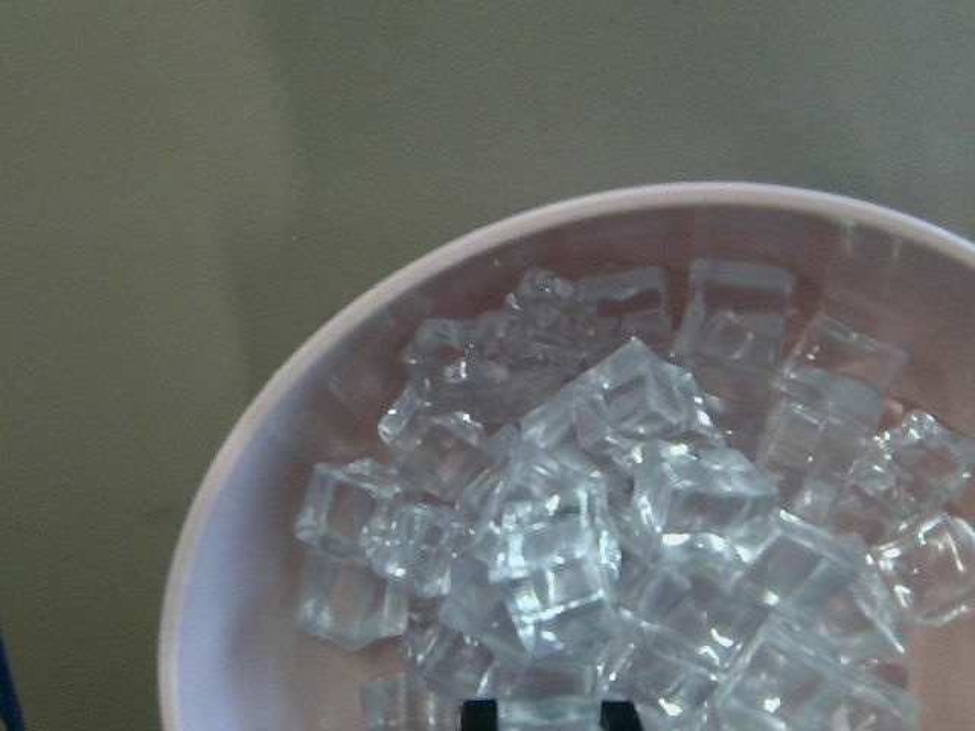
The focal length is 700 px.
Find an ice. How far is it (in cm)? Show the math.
Location: (351, 608)
Opposite edges: (300, 593), (408, 614)
Size in the image = √((408 − 300)² + (614 − 593)²) = 110 px
Real size ≈ 2.9 cm
Distance from the camera = focal length × real size / size in the image = 700 × 2.9 / 110 = 18.5 cm
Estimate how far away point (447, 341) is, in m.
0.167
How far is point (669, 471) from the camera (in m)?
0.160
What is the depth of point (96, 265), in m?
0.220
